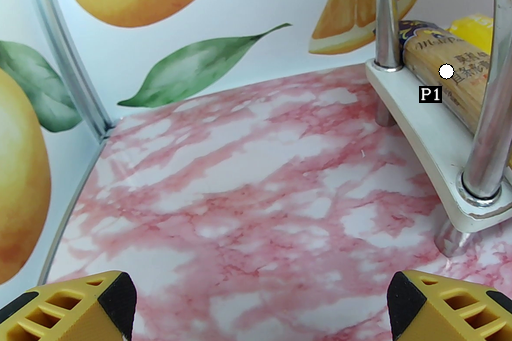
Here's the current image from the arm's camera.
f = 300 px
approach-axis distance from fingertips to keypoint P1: 0.114m.
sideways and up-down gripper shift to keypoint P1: Right by 0.147m, then up by 0.053m.
